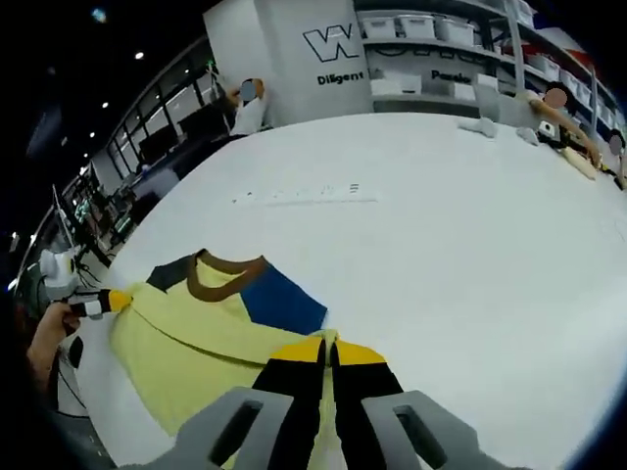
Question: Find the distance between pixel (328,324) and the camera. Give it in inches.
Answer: I'd estimate 6.7 inches.

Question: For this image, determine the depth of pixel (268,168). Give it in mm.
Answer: Depth: 449 millimeters.

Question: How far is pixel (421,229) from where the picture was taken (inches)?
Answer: That's 8.8 inches.

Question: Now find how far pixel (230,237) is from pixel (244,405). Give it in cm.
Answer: Approximately 27.8 centimeters.

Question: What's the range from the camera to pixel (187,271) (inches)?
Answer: 9.9 inches, roughly.

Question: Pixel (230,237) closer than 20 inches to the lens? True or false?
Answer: true

